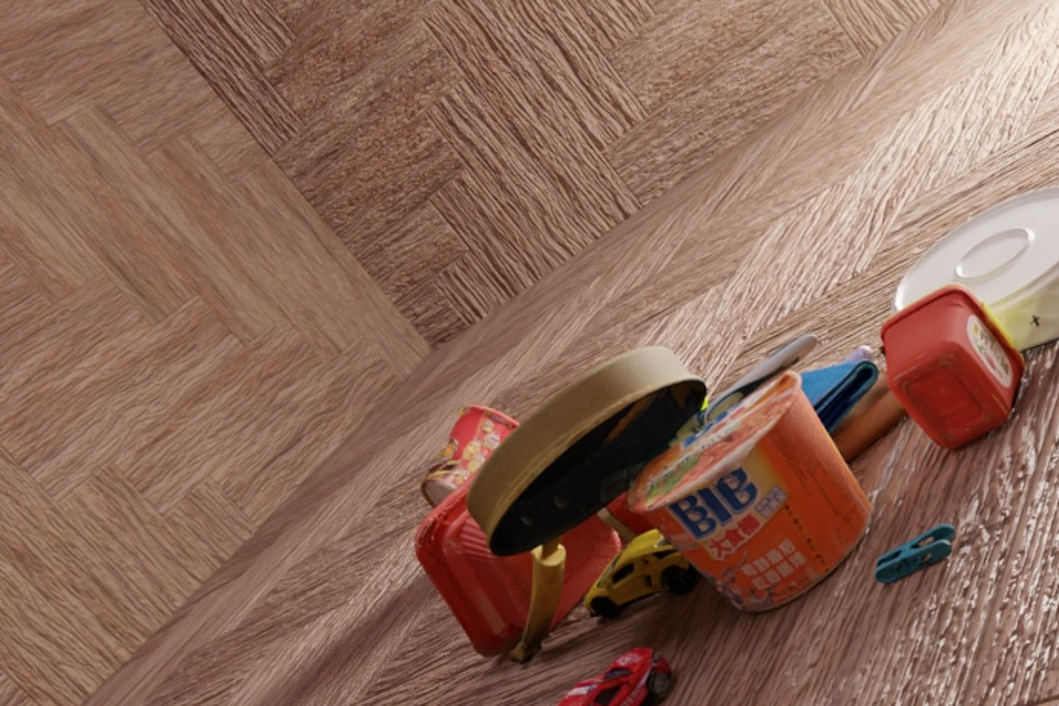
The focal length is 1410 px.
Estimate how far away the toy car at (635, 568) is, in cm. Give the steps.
Opposite edges: (592, 616), (667, 540)
Physical size ≈ 8.6 cm
Apparent size = √((667 - 592)² + (616 - 540)²) = 107 px
Distance = focal length · physical size / apparent size = 1410 · 8.6 / 107 = 113.3 cm
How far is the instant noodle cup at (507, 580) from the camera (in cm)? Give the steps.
Opposite edges: (460, 627), (613, 529)
Physical size ≈ 16.0 cm
Apparent size = √((613 - 460)² + (627 - 529)²) = 182 px
Distance = focal length · physical size / apparent size = 1410 · 16.0 / 182 = 124.0 cm
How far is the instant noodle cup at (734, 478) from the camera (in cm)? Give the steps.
Opposite edges: (627, 502), (801, 383)
Physical size ≈ 14.7 cm
Apparent size = √((801 - 627)² + (502 - 383)²) = 211 px
Distance = focal length · physical size / apparent size = 1410 · 14.7 / 211 = 98.2 cm
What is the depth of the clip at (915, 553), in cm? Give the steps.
Opposite edges: (874, 577), (956, 534)
Physical size ≈ 5.7 cm
Apparent size = √((956 - 874)² + (577 - 534)²) = 93 px
Distance = focal length · physical size / apparent size = 1410 · 5.7 / 93 = 86.4 cm
